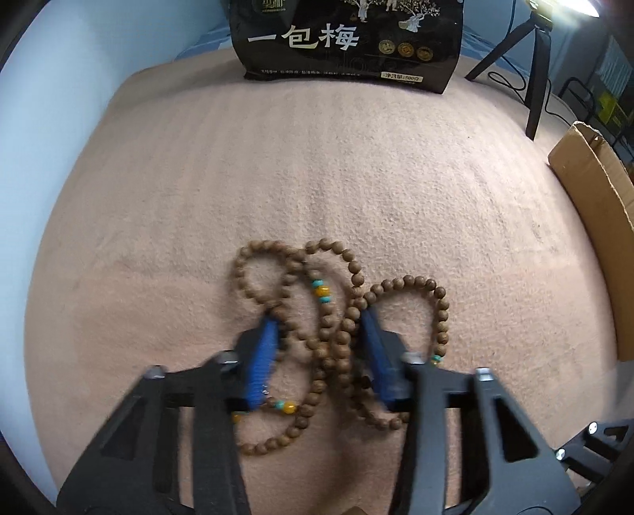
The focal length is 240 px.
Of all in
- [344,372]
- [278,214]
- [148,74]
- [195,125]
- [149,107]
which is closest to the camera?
[344,372]

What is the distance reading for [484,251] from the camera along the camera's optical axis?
0.414 feet

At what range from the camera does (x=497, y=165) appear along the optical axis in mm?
158

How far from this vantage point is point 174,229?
0.445 ft

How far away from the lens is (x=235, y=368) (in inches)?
2.85

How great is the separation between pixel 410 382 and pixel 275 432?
7.1cm

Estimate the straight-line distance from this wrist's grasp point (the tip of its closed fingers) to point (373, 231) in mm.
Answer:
55

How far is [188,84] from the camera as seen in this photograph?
0.732 ft

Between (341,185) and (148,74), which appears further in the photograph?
(148,74)

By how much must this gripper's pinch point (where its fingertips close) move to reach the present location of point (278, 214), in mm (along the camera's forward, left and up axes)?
(8, 22, 56)

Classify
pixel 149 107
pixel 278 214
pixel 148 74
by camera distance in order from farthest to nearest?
pixel 148 74, pixel 149 107, pixel 278 214

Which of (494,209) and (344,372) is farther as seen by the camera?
(494,209)

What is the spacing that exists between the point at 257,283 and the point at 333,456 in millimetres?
98

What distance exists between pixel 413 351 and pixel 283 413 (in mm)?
69

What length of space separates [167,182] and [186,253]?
6.8 cm

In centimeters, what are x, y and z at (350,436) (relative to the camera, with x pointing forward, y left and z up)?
(9.0, -1.5, -8.8)

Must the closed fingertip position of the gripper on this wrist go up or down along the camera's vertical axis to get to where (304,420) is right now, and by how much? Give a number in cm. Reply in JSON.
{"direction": "down", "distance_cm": 4.2}

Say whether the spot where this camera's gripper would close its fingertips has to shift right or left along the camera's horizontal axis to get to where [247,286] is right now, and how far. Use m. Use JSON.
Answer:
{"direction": "left", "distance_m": 0.036}

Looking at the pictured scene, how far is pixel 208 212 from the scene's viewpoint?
14.0 centimetres

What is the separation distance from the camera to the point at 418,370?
68 millimetres

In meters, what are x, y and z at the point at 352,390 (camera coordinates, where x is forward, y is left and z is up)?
(0.098, -0.016, -0.064)

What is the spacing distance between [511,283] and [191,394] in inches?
6.80

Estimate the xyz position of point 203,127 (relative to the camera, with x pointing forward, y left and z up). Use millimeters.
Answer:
(179, 101, 108)

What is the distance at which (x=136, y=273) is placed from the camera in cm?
12.3

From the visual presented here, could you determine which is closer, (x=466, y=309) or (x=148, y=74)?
(x=466, y=309)

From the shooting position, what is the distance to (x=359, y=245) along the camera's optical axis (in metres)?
0.13

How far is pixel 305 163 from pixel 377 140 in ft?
0.19
